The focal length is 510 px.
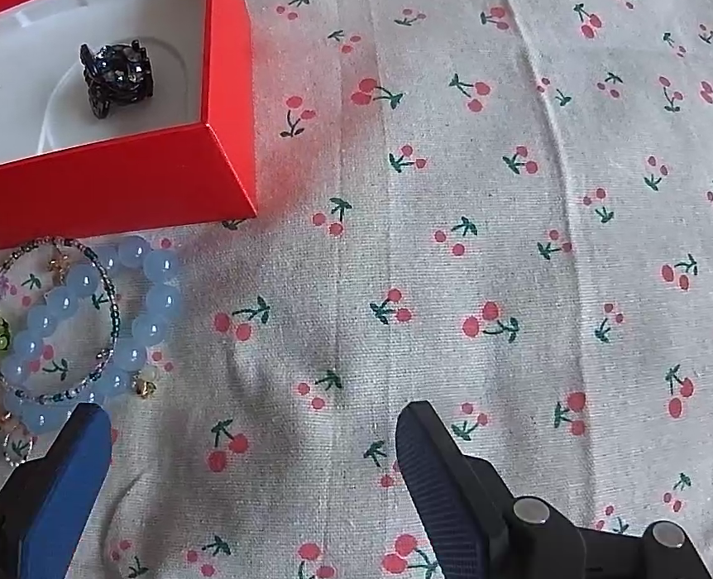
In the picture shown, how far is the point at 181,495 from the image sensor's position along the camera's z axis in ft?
0.471

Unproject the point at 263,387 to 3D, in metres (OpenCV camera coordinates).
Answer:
(-0.028, 0.031, 0.155)

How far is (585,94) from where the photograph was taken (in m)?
0.175

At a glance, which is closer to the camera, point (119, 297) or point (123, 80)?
point (123, 80)

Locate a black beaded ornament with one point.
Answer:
[117, 76]

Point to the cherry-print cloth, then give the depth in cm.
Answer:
[562, 134], 16.9 cm

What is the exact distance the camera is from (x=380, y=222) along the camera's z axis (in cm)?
16.2

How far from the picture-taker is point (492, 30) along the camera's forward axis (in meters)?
0.181

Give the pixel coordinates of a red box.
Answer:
(40,208)

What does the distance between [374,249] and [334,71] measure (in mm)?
71

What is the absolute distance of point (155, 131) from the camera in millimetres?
112

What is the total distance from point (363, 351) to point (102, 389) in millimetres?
89

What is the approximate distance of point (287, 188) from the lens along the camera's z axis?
0.546 feet

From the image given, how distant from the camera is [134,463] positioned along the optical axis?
0.487 feet

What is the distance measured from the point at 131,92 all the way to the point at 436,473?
0.131 m

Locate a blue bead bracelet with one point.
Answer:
(98,317)

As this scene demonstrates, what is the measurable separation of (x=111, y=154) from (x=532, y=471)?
0.501 feet

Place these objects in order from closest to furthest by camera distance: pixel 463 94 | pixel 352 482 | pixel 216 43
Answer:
pixel 216 43
pixel 352 482
pixel 463 94

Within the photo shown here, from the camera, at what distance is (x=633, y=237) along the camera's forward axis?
0.538 feet

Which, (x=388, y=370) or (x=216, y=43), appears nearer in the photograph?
(x=216, y=43)

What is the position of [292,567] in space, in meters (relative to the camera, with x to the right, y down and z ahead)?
(-0.016, 0.082, 0.133)
